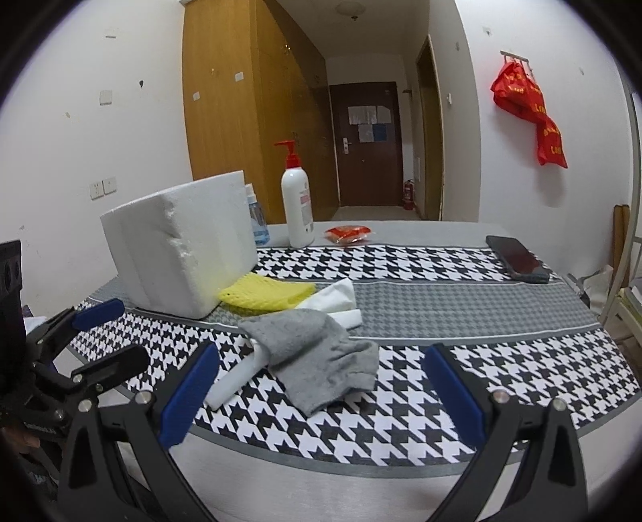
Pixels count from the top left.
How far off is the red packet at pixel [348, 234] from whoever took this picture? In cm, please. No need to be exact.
42 cm

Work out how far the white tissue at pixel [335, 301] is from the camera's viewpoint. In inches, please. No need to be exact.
10 in

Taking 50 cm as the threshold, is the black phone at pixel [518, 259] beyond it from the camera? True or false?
false

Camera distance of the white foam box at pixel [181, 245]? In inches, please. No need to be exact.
9 in

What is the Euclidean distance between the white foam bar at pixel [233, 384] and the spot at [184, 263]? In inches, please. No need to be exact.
6 in

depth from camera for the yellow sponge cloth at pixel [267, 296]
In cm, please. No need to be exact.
28 cm

